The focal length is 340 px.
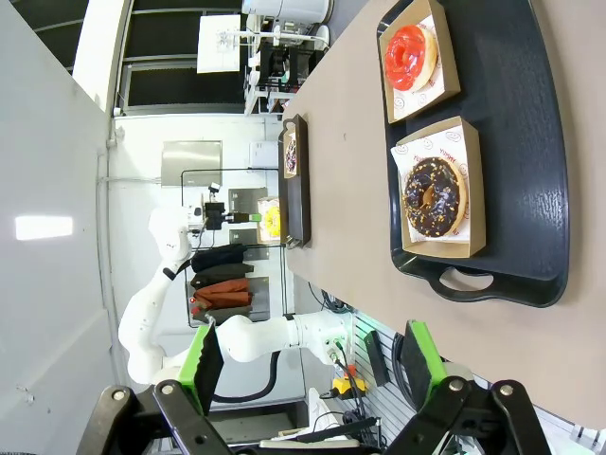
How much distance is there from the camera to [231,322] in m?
1.052

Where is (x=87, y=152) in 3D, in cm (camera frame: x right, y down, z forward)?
(-232.5, -89.1, 312.2)

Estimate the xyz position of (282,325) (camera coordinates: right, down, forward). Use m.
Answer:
(-0.068, 0.289, 1.075)

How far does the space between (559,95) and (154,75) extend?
4753 mm

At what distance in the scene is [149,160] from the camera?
3979mm

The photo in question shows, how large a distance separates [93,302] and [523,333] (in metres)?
3.928

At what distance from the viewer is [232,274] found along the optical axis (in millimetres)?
4140

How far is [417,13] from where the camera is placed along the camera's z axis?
0.364 meters

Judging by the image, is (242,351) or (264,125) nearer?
(242,351)

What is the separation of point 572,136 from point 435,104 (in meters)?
0.206

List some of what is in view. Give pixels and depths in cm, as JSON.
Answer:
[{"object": "boxed red donut", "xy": [409, 57], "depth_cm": 38.2}, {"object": "boxed dark chocolate donut", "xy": [433, 196], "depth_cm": 37.3}]

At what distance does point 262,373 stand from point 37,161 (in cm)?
374.8

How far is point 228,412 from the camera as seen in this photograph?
4.607 meters

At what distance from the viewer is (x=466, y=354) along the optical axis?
37.2cm

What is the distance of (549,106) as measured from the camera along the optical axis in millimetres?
236

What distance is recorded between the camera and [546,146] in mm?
248

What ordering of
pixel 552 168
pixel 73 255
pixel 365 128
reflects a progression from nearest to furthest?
pixel 552 168
pixel 365 128
pixel 73 255

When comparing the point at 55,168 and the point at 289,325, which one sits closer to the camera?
the point at 289,325
